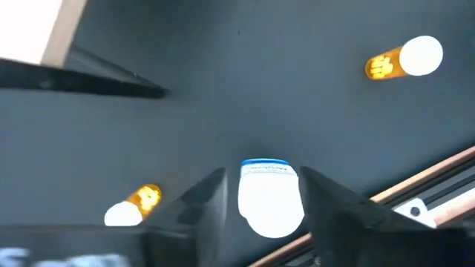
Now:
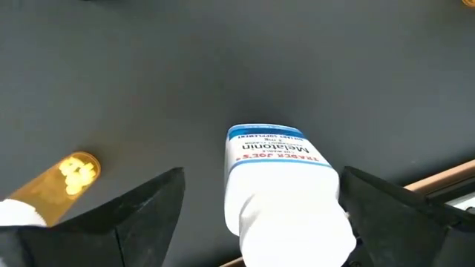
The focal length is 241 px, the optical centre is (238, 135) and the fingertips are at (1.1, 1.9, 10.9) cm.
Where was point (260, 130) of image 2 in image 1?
[261, 161]
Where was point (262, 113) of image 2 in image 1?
[261, 150]
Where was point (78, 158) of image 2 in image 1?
[149, 187]
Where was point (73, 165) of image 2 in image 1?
[146, 191]
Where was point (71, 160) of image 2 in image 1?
[145, 188]
